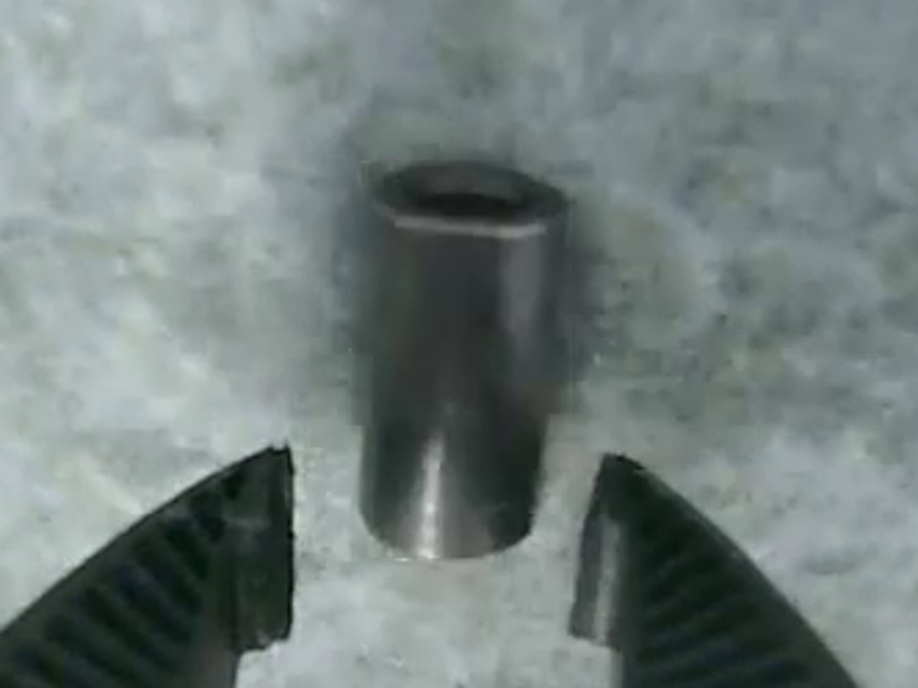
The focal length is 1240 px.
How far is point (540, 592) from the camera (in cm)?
13.9
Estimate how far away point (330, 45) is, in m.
0.116
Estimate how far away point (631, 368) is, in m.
0.127
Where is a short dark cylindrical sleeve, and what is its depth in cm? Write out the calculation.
Location: (468, 363)
Endpoints: (460, 557), (470, 165)
Apparent span = √((470 − 460)² + (557 − 165)²) = 392 px
Physical span ≈ 3.7 cm
Distance from the camera = focal length × physical span ÷ apparent span = 1240 × 3.7 ÷ 392 = 11.7 cm
